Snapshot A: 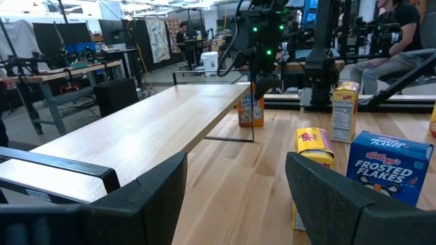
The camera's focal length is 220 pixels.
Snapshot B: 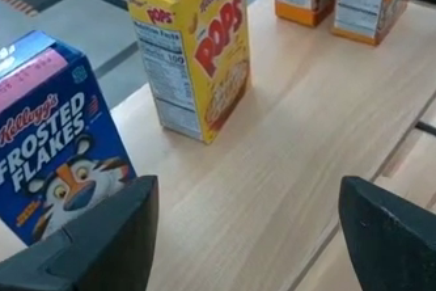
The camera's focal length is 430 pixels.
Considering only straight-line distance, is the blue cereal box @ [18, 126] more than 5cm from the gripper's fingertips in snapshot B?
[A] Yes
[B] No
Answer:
A
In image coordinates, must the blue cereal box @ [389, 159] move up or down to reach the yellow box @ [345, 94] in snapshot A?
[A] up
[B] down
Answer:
A
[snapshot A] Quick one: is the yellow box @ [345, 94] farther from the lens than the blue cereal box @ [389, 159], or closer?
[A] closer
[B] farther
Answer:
B
